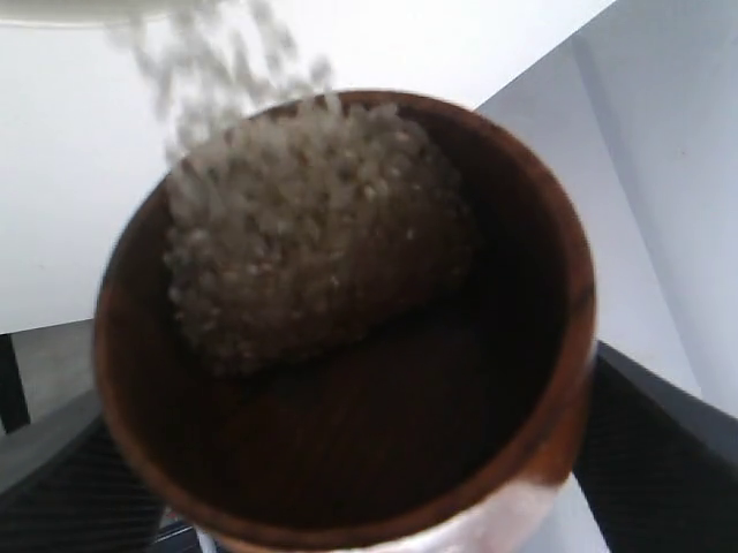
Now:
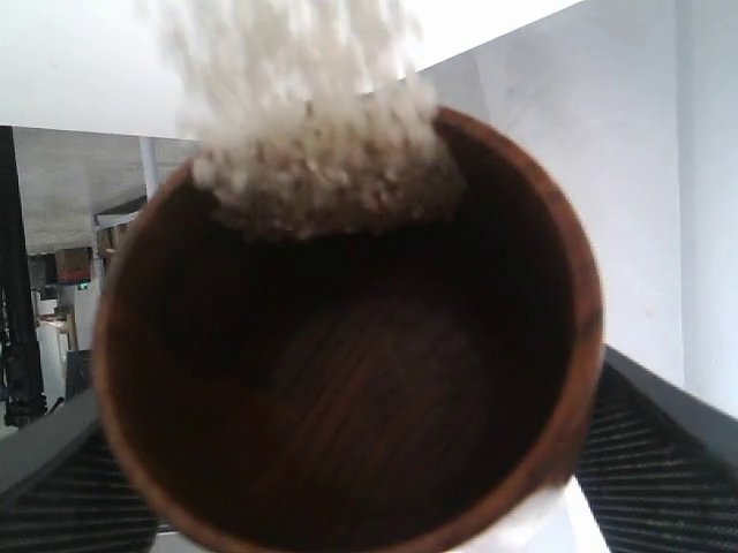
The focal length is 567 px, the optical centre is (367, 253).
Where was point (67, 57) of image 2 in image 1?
[54, 254]
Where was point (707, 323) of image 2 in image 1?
[714, 348]
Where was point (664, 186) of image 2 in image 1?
[626, 230]
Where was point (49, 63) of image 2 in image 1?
[38, 264]
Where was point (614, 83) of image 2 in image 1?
[550, 154]
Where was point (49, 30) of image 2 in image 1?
[33, 235]
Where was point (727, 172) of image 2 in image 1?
[677, 203]
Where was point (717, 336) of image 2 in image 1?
[729, 358]
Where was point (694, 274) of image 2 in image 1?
[684, 304]
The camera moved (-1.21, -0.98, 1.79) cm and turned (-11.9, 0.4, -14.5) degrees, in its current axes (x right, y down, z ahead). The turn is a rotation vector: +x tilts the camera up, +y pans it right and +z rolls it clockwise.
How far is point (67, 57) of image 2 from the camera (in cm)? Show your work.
In image 1: (54, 254)
Lens distortion: small
With the camera's turn undone = (54, 254) rotated by (11.9, -0.4, 14.5) degrees = (63, 52)
Parallax in y = 52 - 57 = -5 px, too small to triangulate
Estimated depth ≈ 34.2 cm
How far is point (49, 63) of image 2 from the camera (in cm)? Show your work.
In image 1: (38, 264)
Lens distortion: small
With the camera's turn undone = (38, 264) rotated by (11.9, -0.4, 14.5) degrees = (45, 59)
Parallax in x = 45 - 49 = -4 px, too small to triangulate
Estimated depth ≈ 34.8 cm
